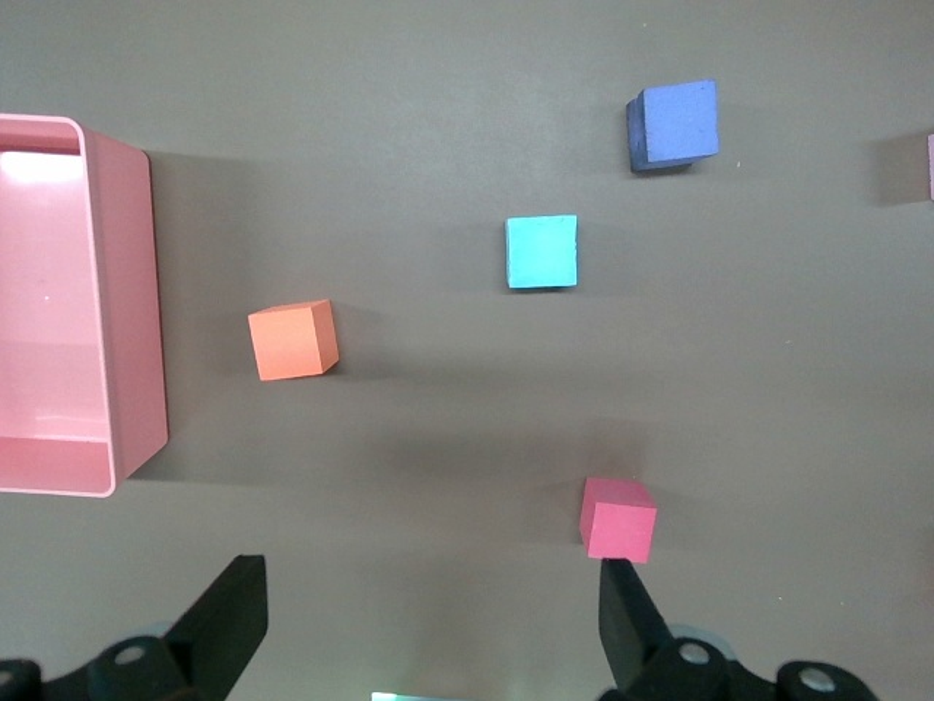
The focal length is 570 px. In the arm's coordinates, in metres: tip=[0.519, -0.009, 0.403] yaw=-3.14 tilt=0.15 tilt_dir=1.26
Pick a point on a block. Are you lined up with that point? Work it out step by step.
Block: pixel (294, 335)
Spot straight below the gripper: (480, 324)
Error right in the image ≈ -0.167 m
Error up in the image ≈ 0.002 m
Image right, in the arm's axes = (cos(yaw), sin(yaw)) = (cos(-3.14), sin(-3.14)) = (-1.000, -0.002)
Image up, in the arm's axes = (-sin(yaw), cos(yaw)) = (0.002, -1.000)
Move = error right * image right + error up * image up = -0.167 * (-1.000, -0.002) + 0.002 * (0.002, -1.000) = (0.167, -0.002) m
New position = tip + move = (0.519, -0.009) + (0.167, -0.002) = (0.686, -0.011) m
Length of the move = sqrt(0.167^2 + (-0.002)^2) = 0.167 m
Lined up (within 0.02 m)? 0.167 >= 0.02, so no
